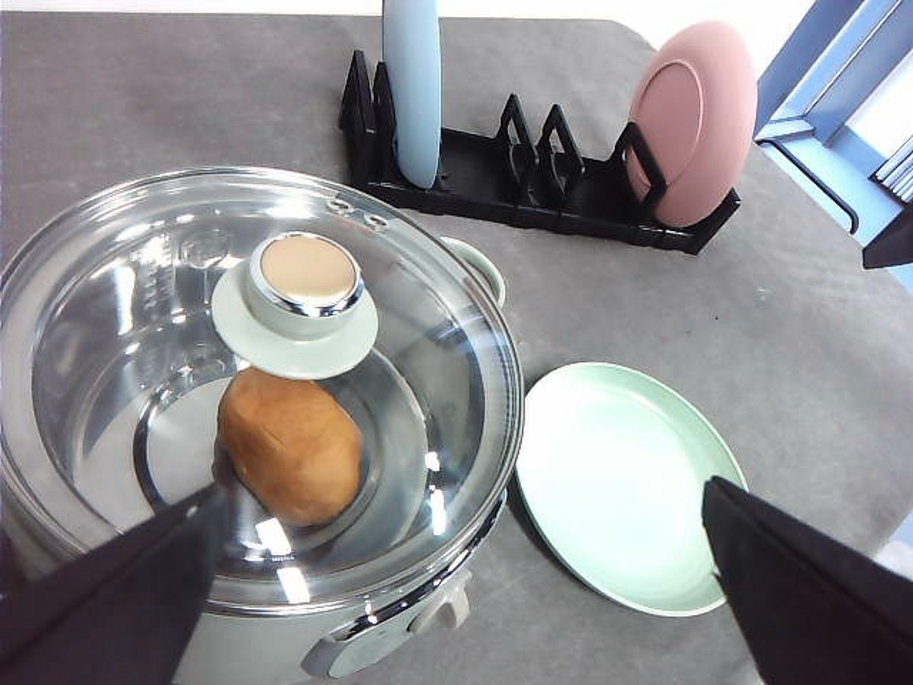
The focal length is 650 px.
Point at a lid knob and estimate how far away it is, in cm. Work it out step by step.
Position in the image: (303, 278)
Endpoints: (252, 256), (347, 368)
Size in pixels = sqrt((347 - 252)^2 + (368 - 256)^2) = 147 px
Actual size: about 6.0 cm
Depth = focal length * actual size / size in pixels = 650 * 6.0 / 147 = 26.5 cm
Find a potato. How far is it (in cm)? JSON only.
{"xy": [288, 447], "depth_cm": 32.4}
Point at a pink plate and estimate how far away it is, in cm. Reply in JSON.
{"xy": [692, 120], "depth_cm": 63.1}
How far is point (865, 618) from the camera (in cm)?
7.5
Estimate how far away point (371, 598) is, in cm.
26.5
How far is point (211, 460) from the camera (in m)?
0.38
